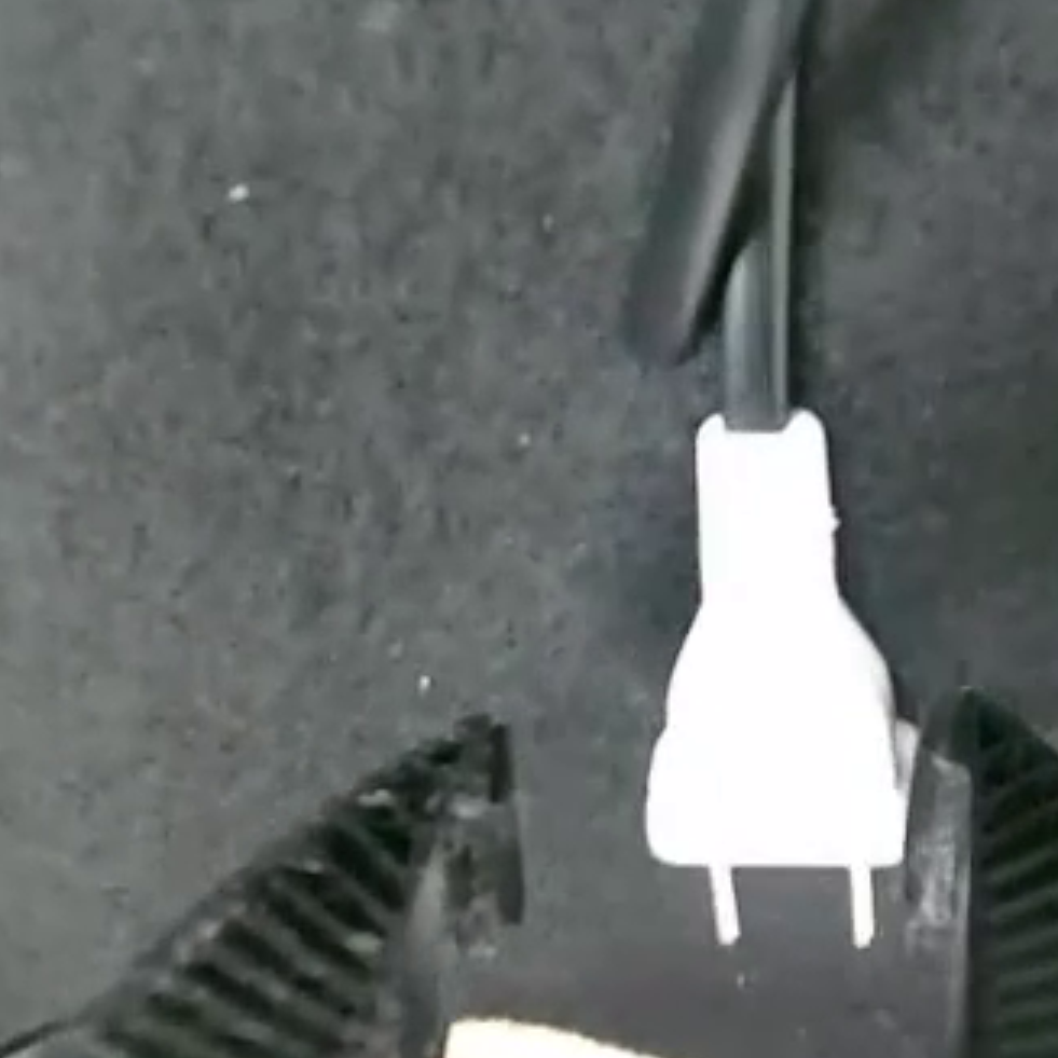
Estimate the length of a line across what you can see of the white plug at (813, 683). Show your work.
Physical size ~ 1.8 cm
Opposite edges: (678, 667), (890, 692)
Size in pixels = sqrt((890 - 678)**2 + (692 - 667)**2) = 213 px
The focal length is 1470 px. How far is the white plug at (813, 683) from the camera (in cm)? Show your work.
Depth = focal length * physical size / size in pixels = 1470 * 1.8 / 213 = 12.4 cm
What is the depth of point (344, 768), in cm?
14.1
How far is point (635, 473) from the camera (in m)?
0.117
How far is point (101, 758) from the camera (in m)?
0.145
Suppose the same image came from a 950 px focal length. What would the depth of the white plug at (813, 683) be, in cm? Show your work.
Depth = focal length * physical size / size in pixels = 950 * 1.8 / 213 = 8.0 cm
